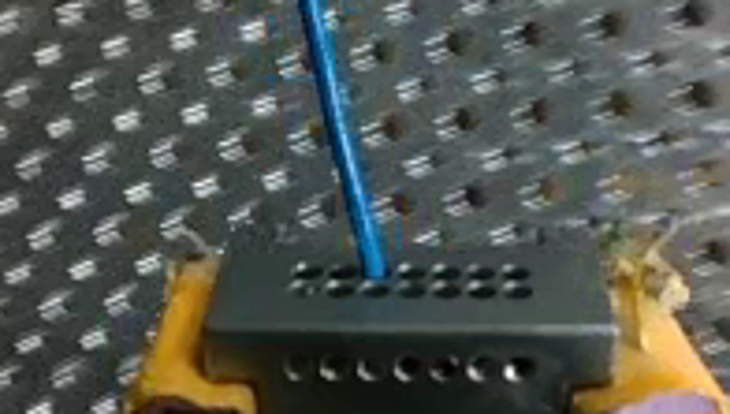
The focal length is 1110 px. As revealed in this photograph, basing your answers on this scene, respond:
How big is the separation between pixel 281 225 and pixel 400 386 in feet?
0.616

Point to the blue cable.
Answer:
[310,16]

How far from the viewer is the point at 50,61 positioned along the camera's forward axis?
0.316 m

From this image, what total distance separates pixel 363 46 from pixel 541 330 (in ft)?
0.623

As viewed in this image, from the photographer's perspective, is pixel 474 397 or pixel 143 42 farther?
pixel 143 42

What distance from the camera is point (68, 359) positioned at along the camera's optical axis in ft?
1.054

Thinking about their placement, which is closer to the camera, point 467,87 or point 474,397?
point 474,397

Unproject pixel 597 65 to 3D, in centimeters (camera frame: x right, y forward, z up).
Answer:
(5.8, 27.9, 3.6)

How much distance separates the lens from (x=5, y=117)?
1.043 ft

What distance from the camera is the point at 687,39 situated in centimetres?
27.3

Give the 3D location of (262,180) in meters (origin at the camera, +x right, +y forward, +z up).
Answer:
(-0.028, 0.302, 0.007)

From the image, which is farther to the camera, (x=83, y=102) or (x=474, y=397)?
(x=83, y=102)

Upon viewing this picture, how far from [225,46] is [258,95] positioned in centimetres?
1.6

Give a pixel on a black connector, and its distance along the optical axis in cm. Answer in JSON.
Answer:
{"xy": [407, 318], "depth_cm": 11.5}

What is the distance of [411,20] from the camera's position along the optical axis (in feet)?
0.948

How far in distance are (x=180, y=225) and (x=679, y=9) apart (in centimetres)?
14.4

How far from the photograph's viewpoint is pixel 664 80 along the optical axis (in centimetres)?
27.5

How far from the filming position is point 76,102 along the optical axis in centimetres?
31.3

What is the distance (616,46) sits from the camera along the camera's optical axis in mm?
277
